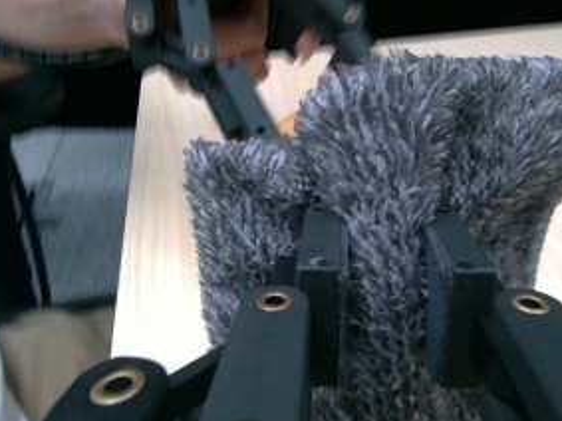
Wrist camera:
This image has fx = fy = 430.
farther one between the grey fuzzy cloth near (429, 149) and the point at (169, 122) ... the point at (169, 122)
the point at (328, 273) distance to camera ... 73 mm
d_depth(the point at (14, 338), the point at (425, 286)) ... 255 mm
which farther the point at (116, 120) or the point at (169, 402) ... the point at (116, 120)
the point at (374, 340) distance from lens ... 86 mm
